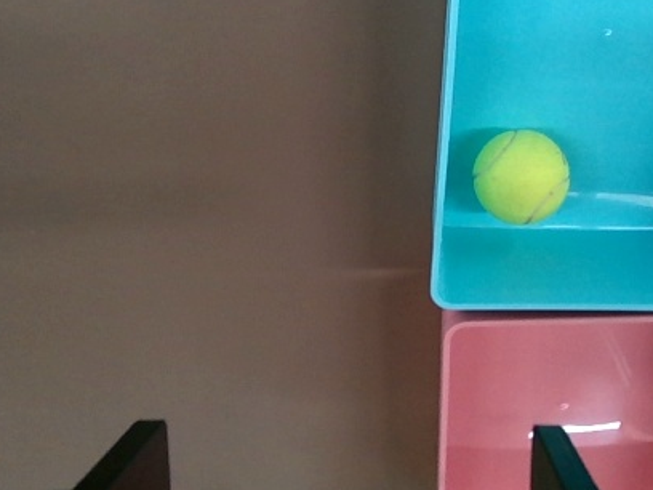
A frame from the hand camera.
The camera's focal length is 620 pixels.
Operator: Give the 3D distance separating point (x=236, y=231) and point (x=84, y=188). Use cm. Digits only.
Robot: 11.5
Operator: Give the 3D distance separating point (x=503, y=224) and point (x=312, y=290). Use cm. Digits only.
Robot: 16.0
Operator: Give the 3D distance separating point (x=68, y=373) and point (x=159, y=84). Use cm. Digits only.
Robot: 27.4
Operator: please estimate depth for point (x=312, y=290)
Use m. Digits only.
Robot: 0.504
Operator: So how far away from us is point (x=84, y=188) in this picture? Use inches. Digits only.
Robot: 18.8
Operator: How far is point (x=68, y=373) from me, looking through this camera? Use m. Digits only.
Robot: 0.560
